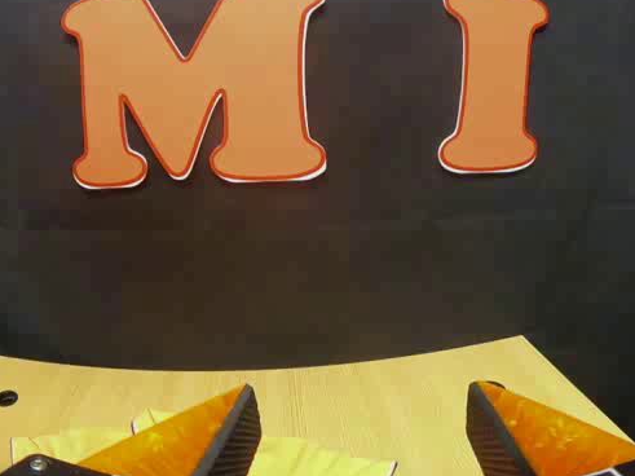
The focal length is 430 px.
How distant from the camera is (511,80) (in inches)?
18.84

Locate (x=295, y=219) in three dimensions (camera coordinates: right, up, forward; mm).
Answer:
(-29, 28, 549)

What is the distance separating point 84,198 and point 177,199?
0.479ft

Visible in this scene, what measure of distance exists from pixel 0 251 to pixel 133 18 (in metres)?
0.484

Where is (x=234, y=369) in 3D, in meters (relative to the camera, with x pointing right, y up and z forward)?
(-0.141, -0.251, 0.660)

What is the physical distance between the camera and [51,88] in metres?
0.449

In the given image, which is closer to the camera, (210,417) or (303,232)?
(210,417)

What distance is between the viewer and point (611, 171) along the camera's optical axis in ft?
1.765

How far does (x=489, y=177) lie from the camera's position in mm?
538

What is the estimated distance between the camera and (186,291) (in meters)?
0.594

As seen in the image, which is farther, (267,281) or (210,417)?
(267,281)

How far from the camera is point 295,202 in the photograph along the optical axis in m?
0.539

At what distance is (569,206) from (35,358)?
100.3cm

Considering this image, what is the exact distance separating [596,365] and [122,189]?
0.913 metres

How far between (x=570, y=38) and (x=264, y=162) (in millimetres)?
484

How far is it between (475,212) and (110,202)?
0.514 metres

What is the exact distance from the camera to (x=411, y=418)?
0.508 m

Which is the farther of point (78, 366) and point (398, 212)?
point (78, 366)

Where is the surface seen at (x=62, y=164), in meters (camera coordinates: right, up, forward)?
(-0.361, 0.108, 0.499)

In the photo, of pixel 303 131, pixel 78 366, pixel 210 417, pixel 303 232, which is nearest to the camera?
pixel 210 417

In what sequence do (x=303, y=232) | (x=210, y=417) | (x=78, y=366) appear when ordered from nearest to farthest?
(x=210, y=417), (x=303, y=232), (x=78, y=366)

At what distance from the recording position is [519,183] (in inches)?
21.42

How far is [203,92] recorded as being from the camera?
465 millimetres
